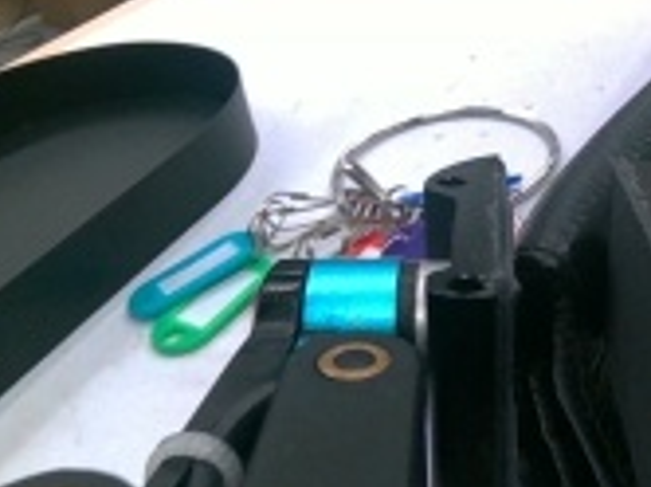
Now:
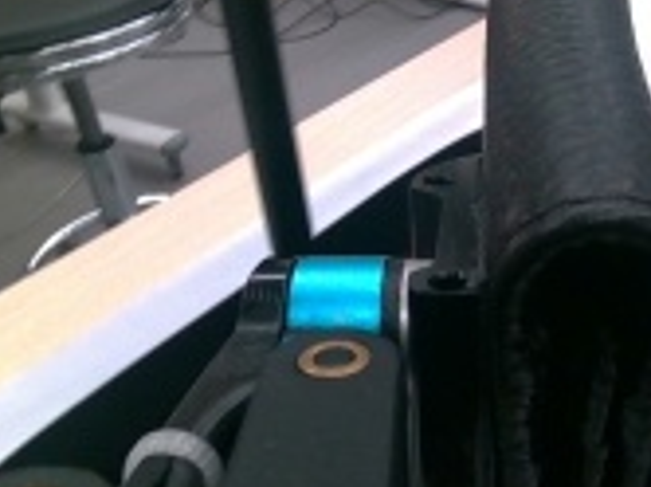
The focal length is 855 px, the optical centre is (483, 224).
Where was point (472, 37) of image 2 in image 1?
[73, 31]
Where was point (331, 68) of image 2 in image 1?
hidden
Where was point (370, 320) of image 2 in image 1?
on the gripper
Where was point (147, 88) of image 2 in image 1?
out of view
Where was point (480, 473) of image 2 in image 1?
on the gripper
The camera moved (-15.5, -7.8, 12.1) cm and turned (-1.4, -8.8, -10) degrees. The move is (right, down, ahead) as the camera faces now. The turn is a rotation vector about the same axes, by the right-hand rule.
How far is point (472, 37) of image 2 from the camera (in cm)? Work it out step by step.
Match in image 1: (73, 31)
Lens distortion: small
Without the rotation = (73, 31) rotated by (1.4, 8.8, 10) degrees = (260, -34)
Parallax in x = 260 - 472 = -212 px
Pixels from centre = 260 - 483 = -223 px
Depth = (focal length * move right - pixels from centre * move ahead) / parallax = (855 * (-15.5) - (-223) * 12.1) / (-212) = (-13252.5 - (-2698.3)) / (-212) = -10554.2 / (-212) = 49.8 cm
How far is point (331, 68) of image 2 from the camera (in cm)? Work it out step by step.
Match in image 1: hidden, so can't triangulate
Estimated depth ~ 190.9 cm
